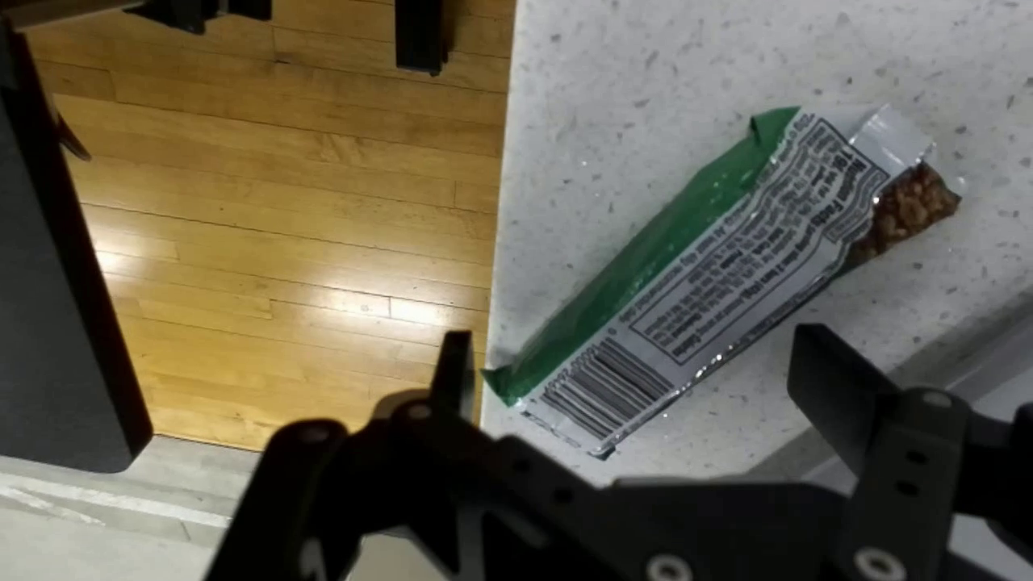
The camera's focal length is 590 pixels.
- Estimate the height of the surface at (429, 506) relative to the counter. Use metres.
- 0.086 m.
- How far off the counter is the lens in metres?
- 0.153 m.
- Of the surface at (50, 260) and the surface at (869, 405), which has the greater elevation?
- The surface at (869, 405).
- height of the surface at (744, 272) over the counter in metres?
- 0.023 m.
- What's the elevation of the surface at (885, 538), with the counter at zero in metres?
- 0.103 m.
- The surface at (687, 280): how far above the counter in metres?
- 0.023 m.
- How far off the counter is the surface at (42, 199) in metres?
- 0.000 m.
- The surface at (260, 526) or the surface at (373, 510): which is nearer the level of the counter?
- The surface at (373, 510).
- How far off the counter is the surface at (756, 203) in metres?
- 0.020 m.
